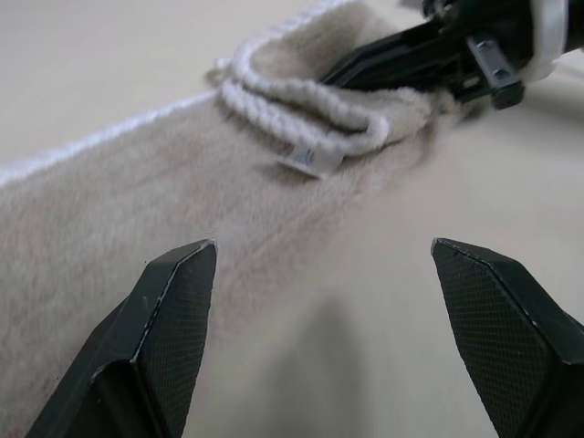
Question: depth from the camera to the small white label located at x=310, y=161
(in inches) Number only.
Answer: 6.6

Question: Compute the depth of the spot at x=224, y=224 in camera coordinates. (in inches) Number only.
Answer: 5.6

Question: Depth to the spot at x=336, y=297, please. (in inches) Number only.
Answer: 5.1

